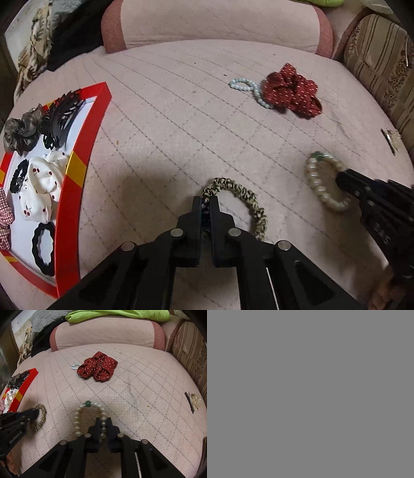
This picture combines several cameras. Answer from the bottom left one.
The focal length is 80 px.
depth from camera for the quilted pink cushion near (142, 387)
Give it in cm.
16 cm
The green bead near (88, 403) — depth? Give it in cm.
14 cm
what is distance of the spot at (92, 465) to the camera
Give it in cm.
9 cm
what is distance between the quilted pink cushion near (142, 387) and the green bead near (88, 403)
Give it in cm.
12 cm
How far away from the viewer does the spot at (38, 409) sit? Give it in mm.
144 mm
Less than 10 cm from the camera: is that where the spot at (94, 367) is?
no
